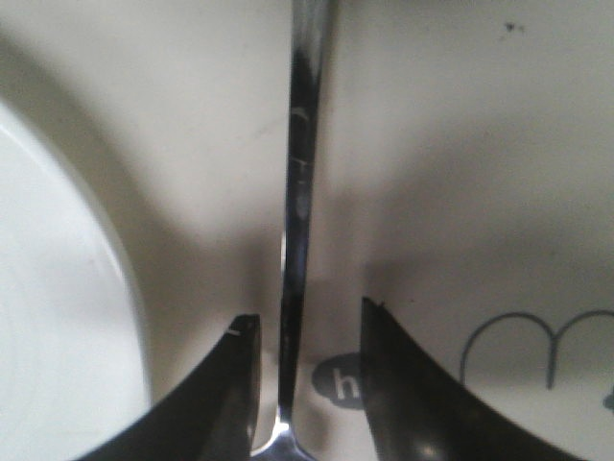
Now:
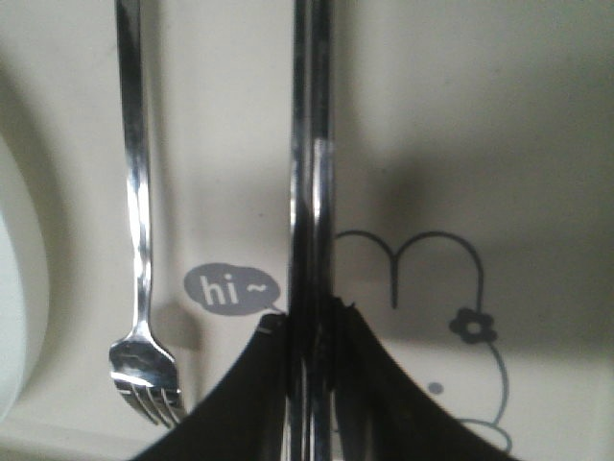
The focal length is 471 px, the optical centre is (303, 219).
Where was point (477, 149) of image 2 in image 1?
out of view
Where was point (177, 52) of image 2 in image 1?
[335, 136]
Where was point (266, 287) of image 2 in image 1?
hidden
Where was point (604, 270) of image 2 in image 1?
out of view
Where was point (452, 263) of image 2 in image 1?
[611, 342]
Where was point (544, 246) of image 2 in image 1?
out of view
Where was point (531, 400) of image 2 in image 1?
out of view
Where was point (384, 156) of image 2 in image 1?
[549, 239]
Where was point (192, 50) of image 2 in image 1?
[352, 134]
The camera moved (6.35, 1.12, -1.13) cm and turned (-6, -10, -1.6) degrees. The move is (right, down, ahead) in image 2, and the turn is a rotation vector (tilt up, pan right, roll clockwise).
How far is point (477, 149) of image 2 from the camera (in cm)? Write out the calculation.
Same point in image 1: out of view, so can't triangulate
Depth by eye ≈ 11.5 cm
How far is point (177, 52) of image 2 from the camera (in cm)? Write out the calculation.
Same point in image 1: (335, 136)
Lens distortion: small
Corrected for the turn = (335, 136) rotated by (6, 10, 1.6) degrees = (425, 83)
Shift in x = 425 - 177 = 248 px
Pixels from centre = 425 - 303 = 122 px
Depth = (focal length · move right - pixels from centre · move ahead) / shift = (471 · 6.35 - 122 · (-1.13)) / 248 = (2990.85 - (-137.86)) / 248 = 3128.71 / 248 = 12.6 cm
